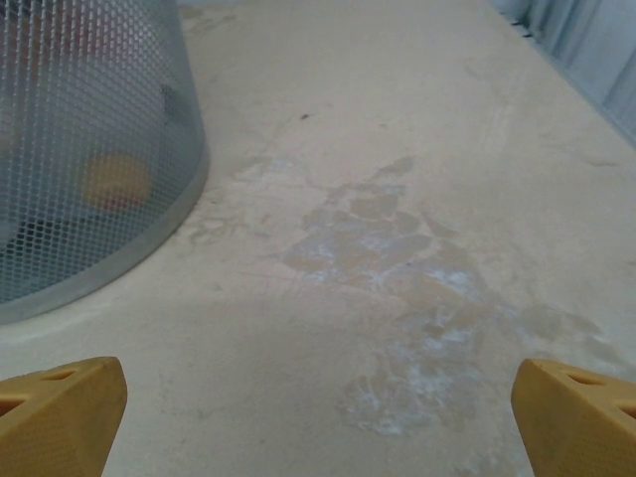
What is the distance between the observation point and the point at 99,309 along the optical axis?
19.8 centimetres

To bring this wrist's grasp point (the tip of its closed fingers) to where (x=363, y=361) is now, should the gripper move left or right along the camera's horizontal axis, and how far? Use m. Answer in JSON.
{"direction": "right", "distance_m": 0.021}

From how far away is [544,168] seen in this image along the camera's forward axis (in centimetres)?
25.4

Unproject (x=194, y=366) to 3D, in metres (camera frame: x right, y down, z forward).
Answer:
(-0.055, 0.059, 0.178)

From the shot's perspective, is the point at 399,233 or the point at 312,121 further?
the point at 312,121

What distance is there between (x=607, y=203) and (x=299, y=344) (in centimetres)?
20.1

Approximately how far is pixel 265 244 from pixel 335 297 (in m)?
0.052

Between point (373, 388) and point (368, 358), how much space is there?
1.3cm

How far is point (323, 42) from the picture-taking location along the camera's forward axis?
37.9 centimetres

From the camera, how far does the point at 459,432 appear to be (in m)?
0.156

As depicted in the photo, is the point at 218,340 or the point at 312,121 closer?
the point at 218,340

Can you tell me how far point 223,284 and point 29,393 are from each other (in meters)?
0.133

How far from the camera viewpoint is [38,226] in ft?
0.524

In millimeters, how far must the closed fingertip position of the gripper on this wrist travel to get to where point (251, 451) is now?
84

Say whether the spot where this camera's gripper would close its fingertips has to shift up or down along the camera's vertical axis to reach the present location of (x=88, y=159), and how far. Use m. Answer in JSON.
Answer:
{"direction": "up", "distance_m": 0.066}

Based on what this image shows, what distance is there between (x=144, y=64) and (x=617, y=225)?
0.264 m

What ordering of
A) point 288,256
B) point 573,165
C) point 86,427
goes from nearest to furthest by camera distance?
point 86,427 < point 288,256 < point 573,165

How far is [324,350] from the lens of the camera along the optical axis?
0.592ft

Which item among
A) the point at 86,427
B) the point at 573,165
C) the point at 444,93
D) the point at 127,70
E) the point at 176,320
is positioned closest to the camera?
the point at 86,427

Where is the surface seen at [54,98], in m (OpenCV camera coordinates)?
(-0.094, -0.050, 0.140)

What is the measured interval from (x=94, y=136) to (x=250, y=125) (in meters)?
0.147

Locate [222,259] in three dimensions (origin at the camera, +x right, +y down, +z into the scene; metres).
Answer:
(-0.052, 0.013, 0.216)

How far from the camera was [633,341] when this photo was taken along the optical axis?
177mm

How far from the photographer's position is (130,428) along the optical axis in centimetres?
16.2

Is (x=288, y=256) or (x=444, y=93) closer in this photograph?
(x=288, y=256)

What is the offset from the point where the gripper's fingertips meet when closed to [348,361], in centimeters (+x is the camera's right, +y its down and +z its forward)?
(1.4, 2.3, 8.3)

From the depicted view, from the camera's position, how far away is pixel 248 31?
0.401 meters
